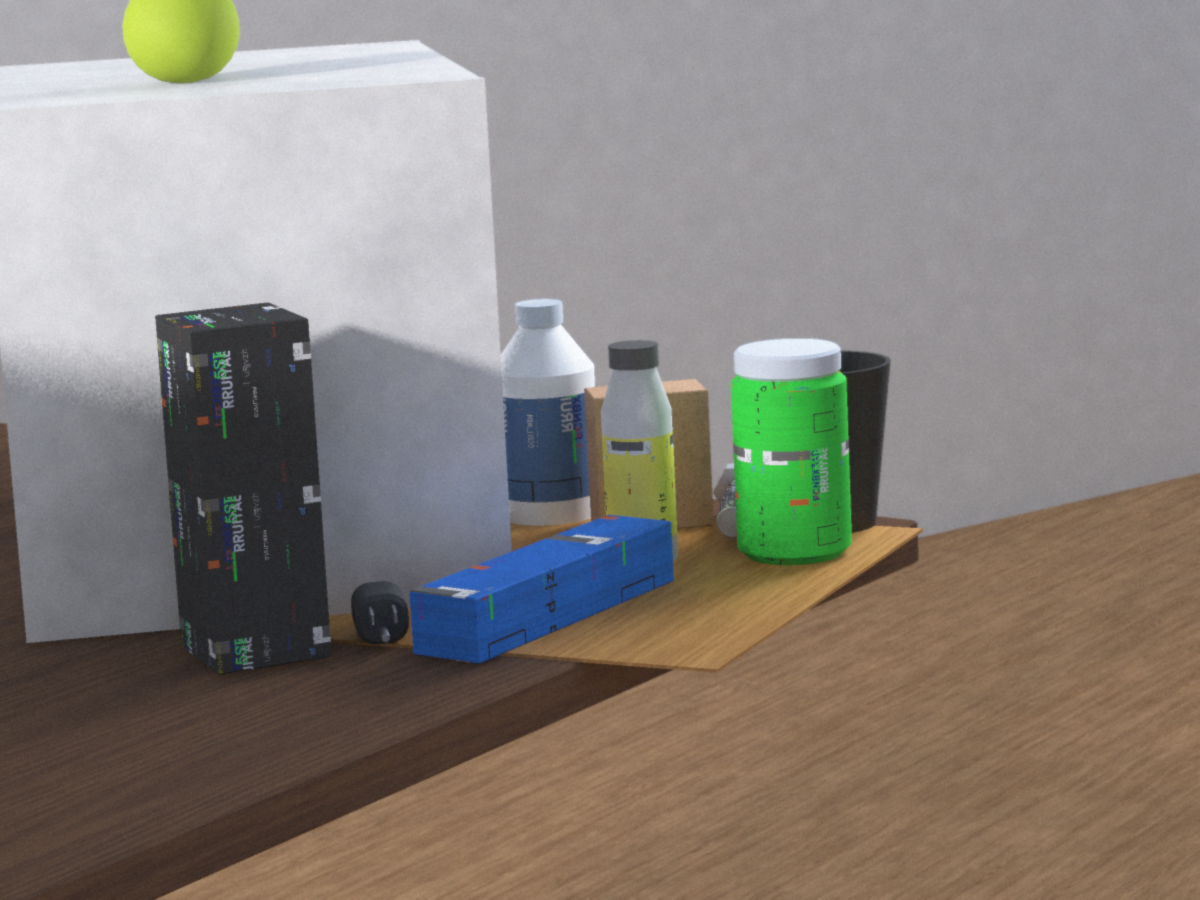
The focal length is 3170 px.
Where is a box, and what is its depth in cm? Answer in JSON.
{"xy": [540, 588], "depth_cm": 174.7}
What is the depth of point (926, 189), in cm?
558.3
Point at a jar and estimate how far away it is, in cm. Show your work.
Location: (791, 452)
Endpoints: (787, 339), (794, 564)
Size in the image = sqrt((794 - 787)**2 + (564 - 339)**2) = 225 px
Physical size ~ 13.4 cm
Depth = focal length * physical size / size in the image = 3170 * 13.4 / 225 = 188.8 cm
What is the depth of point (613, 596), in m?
1.808
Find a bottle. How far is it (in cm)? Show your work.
Location: (638, 437)
Endpoints: (632, 340), (641, 517)
Size in the image = sqrt((641 - 632)**2 + (517 - 340)**2) = 177 px
Physical size ~ 10.6 cm
Depth = focal length * physical size / size in the image = 3170 * 10.6 / 177 = 189.8 cm
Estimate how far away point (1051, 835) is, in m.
4.068
